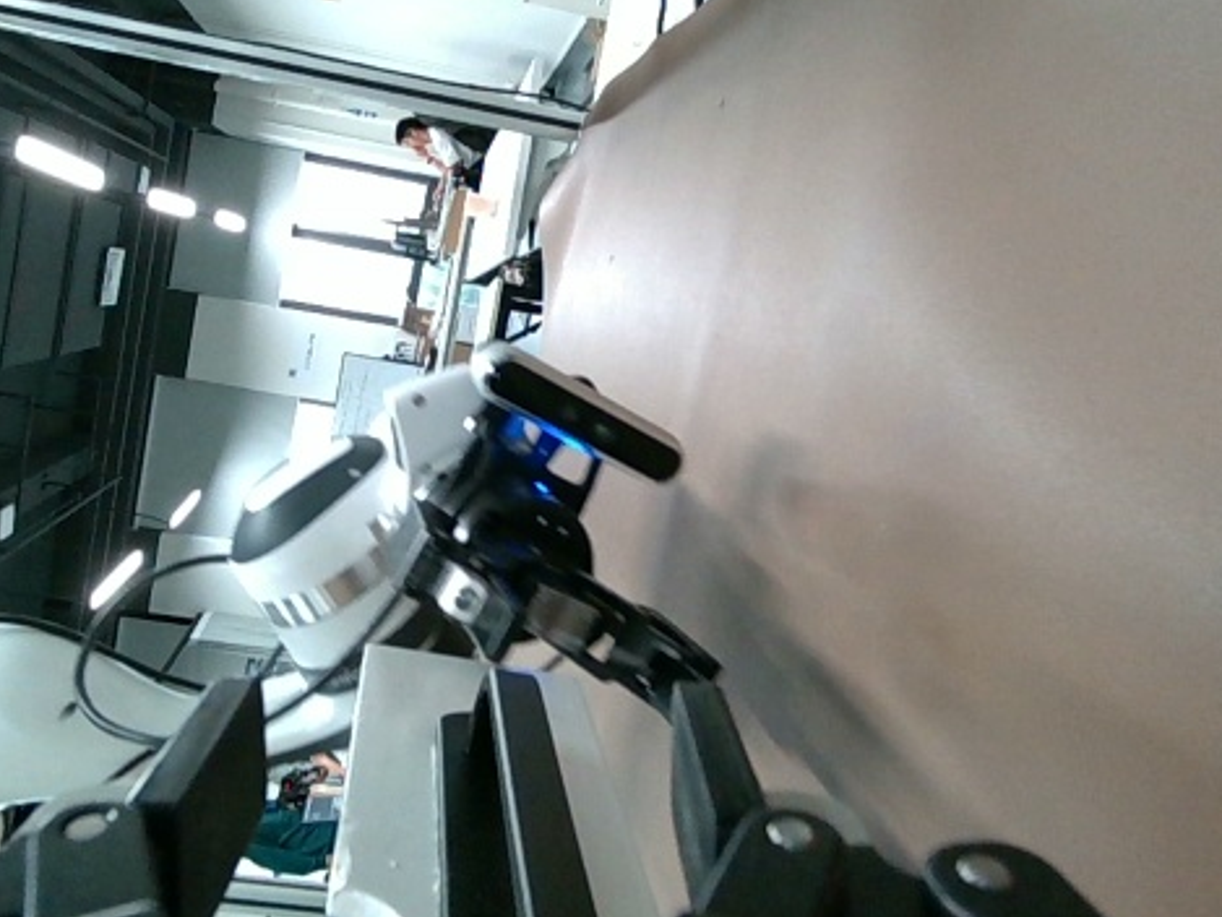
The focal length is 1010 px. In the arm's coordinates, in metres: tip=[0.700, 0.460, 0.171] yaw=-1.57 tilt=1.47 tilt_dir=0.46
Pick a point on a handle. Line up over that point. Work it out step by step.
Handle: pixel (538, 858)
Spot straight below the gripper: right of the picture
Offset right in the picture ≈ -0.014 m
Offset up in the picture ≈ -0.013 m
Picture right, in the arm's axes = (cos(yaw), sin(yaw)) = (cos(-1.57), sin(-1.57)) = (0.001, -1.000)
Picture up, in the arm's axes = (-sin(yaw), cos(yaw)) = (1.000, 0.001)
Move = offset right * picture right + offset up * picture up = -0.014 * (0.001, -1.000) + (-0.013) * (1.000, 0.001) = (-0.013, 0.014) m
New position = tip + move = (0.700, 0.460) + (-0.013, 0.014) = (0.687, 0.474) m
Distance to move = sqrt((-0.013)^2 + 0.014^2) = 0.019 m
Lined up before the move (within 0.02 m)? 0.019 < 0.02, so yes
